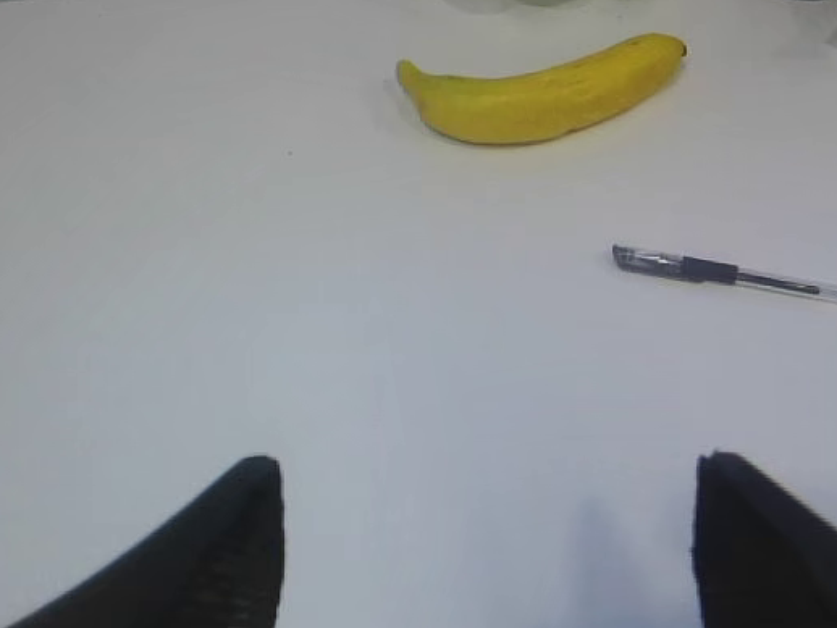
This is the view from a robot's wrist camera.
The Euclidean distance from the gripper fingertips to the banana at x=550, y=102 is 39.9 cm.
Along the tool axis, the pen at x=643, y=262 sits beyond the tool tip by 31.9 cm.
The sideways correction needed to align the end effector with the pen at x=643, y=262 is 9.0 cm right.
